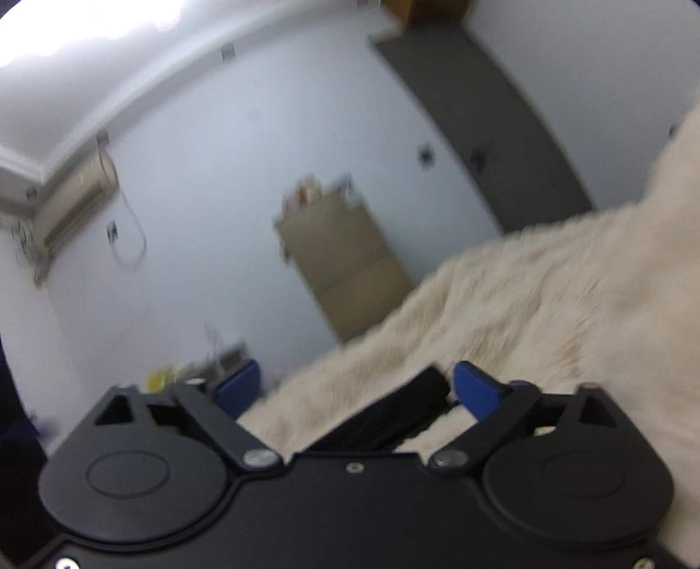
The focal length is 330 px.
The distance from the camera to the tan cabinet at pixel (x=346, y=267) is 1.38 metres.
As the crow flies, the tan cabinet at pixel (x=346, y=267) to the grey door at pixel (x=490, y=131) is 1.39 metres.
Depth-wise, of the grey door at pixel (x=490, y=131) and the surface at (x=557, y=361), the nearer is the surface at (x=557, y=361).
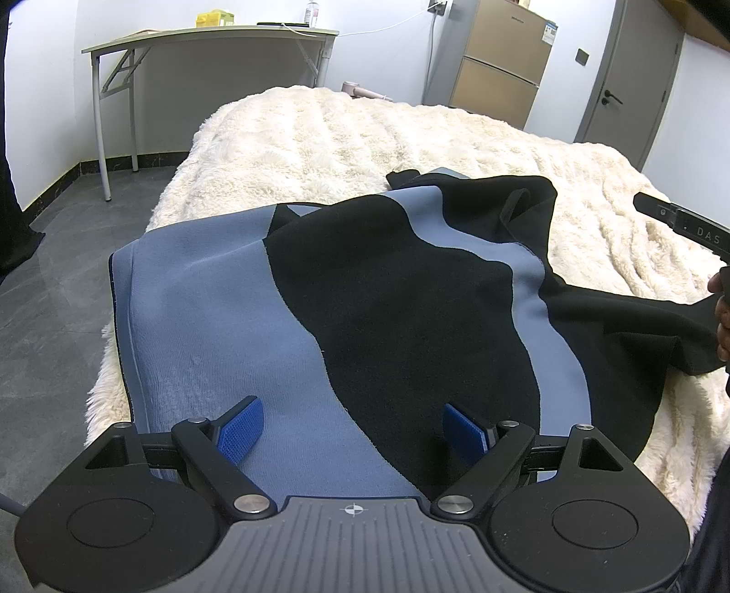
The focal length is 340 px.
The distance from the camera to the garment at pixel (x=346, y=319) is 0.20 metres.
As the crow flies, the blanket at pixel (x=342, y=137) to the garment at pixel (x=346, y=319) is 0.38 metres.
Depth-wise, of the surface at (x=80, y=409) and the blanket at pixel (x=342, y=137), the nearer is the blanket at pixel (x=342, y=137).
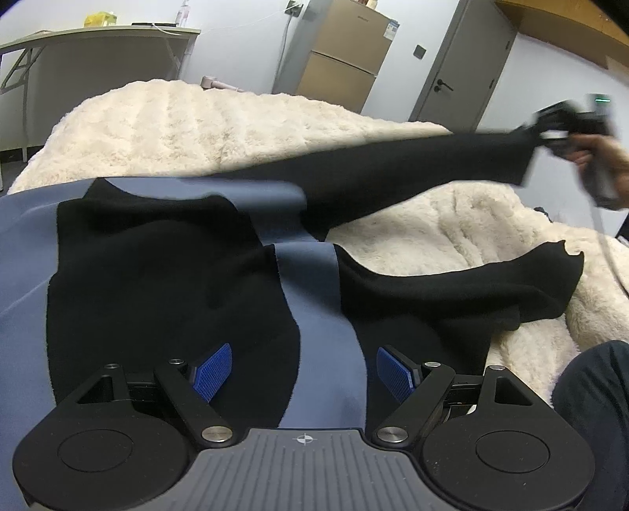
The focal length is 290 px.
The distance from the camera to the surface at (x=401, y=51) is 1.51 metres.
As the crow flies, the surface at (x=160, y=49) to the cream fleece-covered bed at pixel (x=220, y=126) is 1.31 metres.
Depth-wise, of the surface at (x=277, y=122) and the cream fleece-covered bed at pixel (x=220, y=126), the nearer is the cream fleece-covered bed at pixel (x=220, y=126).
